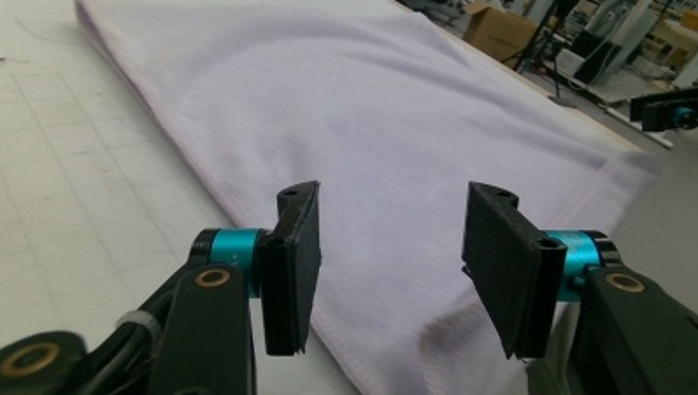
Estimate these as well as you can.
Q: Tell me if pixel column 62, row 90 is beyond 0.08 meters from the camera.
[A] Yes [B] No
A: A
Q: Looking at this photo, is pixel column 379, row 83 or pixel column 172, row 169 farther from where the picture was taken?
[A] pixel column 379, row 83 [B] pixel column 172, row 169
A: A
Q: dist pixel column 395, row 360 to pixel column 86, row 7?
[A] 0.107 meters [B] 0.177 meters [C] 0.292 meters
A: C
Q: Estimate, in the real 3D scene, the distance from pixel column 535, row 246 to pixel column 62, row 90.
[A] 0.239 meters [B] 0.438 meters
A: A
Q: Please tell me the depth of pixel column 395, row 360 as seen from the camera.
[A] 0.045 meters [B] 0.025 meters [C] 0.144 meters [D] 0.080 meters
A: C
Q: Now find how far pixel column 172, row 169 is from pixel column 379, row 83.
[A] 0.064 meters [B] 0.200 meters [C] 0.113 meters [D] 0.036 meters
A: B
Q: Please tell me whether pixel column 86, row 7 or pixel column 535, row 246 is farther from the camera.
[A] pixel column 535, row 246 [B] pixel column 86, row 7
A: B
